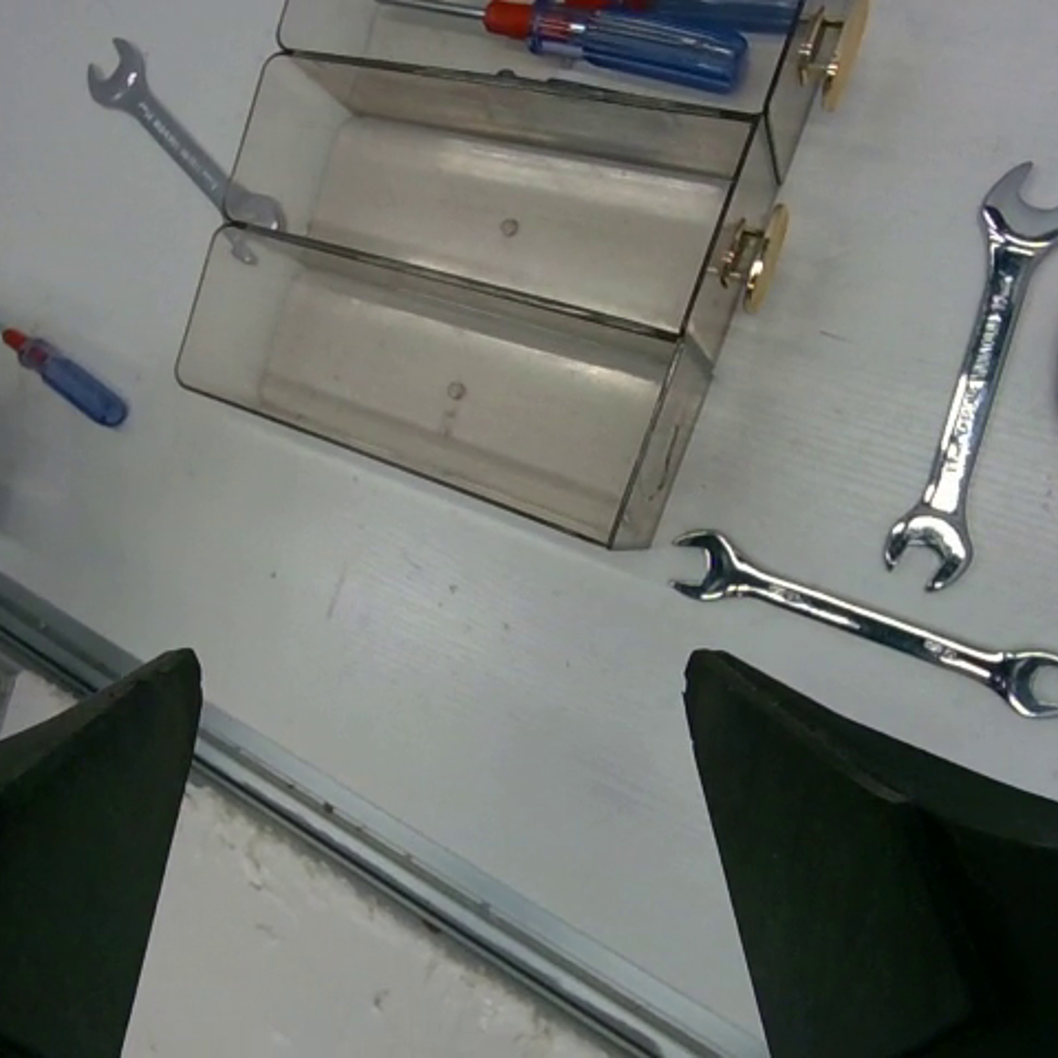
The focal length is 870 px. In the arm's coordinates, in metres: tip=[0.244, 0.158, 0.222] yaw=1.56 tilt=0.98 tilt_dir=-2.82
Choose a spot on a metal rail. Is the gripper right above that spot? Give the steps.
Metal rail: at (397, 847)
Going straight down, the gripper lands at: (686, 623)
Error right in the image ~ -0.138 m
Error up in the image ~ -0.107 m
Image right, in the arm's axes = (cos(yaw), sin(yaw)) = (cos(1.56), sin(1.56)) = (0.011, 1.000)
Image up, in the arm's axes = (-sin(yaw), cos(yaw)) = (-1.000, 0.011)
Move = error right * image right + error up * image up = -0.138 * (0.011, 1.000) + (-0.107) * (-1.000, 0.011) = (0.105, -0.139) m
Target = tip + move = (0.244, 0.158) + (0.105, -0.139) = (0.349, 0.019) m
Length of the move = sqrt(0.105**2 + (-0.139)**2) = 0.174 m
Lined up (within 0.02 m)? 0.174 >= 0.02, so no
